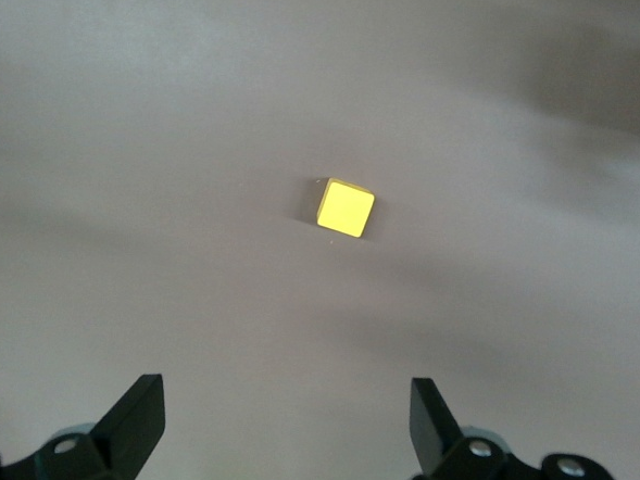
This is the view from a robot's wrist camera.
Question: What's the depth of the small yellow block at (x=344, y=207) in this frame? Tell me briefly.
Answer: 457 mm or so.

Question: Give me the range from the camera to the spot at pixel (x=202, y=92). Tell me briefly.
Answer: Roughly 470 mm.

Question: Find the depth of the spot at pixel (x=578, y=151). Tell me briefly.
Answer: It's roughly 492 mm from the lens.

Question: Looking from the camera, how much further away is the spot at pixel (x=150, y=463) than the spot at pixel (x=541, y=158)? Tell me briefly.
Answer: I'd say 97 mm.

